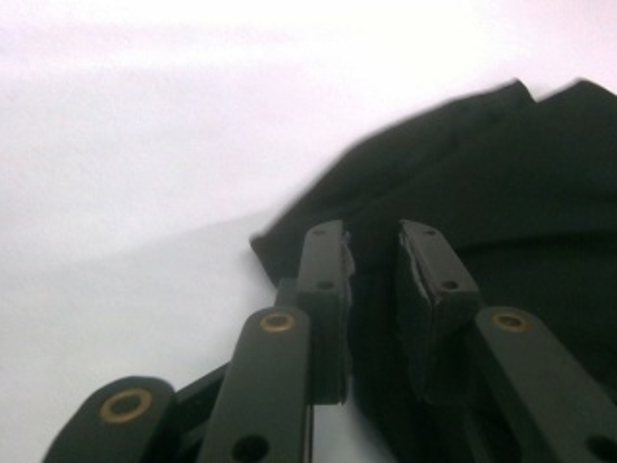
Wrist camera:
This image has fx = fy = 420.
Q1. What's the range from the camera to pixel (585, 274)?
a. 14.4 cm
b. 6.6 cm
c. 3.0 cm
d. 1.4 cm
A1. a

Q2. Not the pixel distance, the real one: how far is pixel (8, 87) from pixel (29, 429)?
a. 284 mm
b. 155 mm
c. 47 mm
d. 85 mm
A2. d

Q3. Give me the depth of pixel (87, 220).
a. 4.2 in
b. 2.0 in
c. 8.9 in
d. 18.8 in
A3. a

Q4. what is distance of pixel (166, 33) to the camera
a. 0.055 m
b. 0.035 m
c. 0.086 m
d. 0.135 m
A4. d

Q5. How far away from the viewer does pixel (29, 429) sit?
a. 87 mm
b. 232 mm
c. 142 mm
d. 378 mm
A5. a

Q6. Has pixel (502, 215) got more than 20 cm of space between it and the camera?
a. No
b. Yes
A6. a

